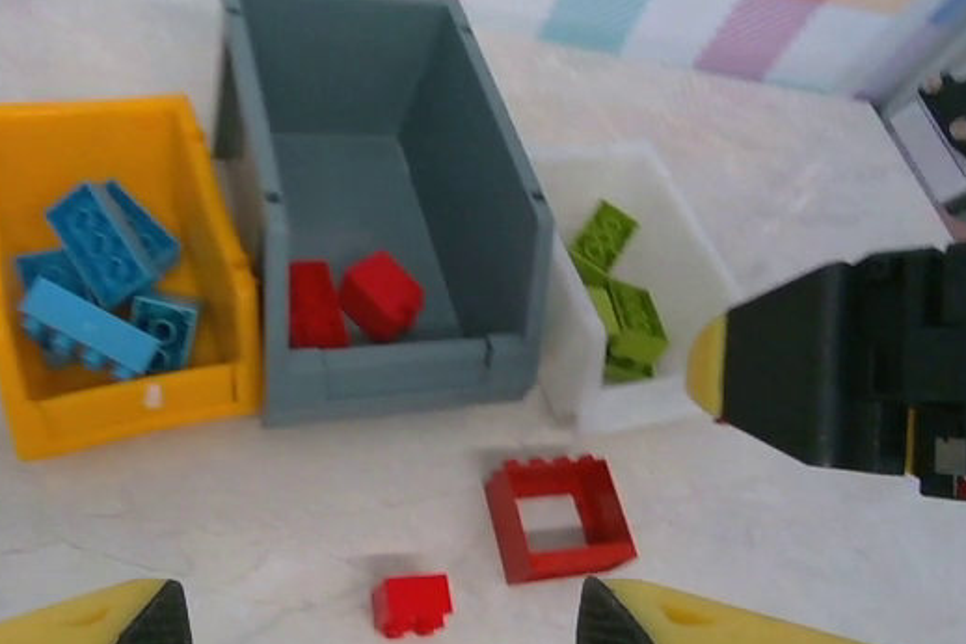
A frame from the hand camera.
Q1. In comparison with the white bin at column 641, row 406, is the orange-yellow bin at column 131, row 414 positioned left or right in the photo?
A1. left

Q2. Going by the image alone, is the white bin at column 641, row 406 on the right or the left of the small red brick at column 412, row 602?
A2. right

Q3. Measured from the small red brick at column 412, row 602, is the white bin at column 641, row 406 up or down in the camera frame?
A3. up

